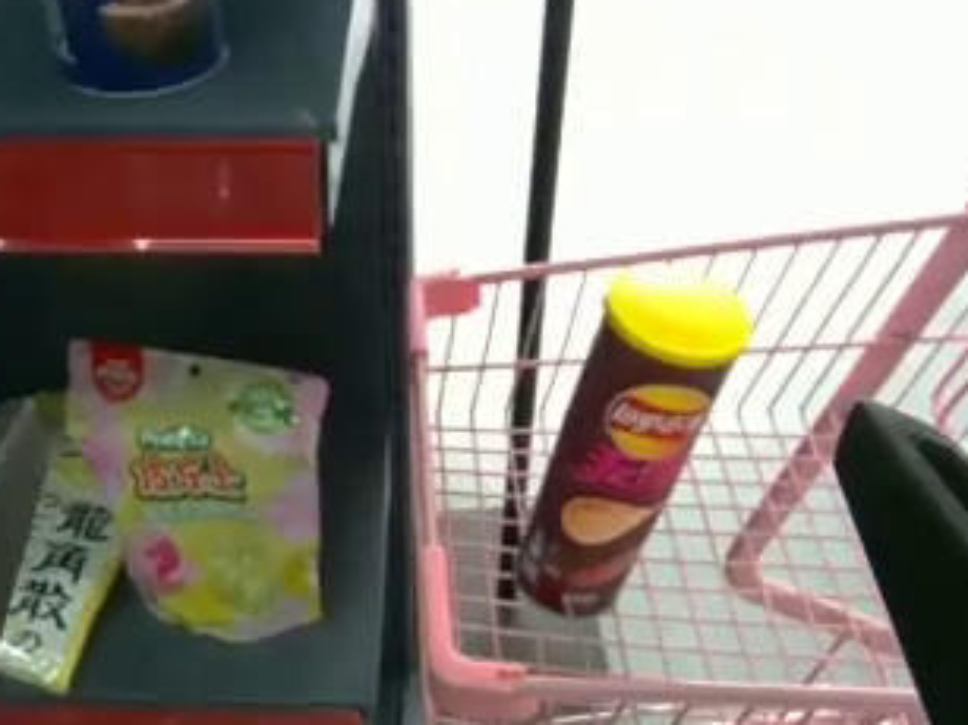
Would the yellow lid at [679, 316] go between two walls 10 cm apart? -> Yes.
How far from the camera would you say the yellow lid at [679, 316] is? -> 0.483 m.
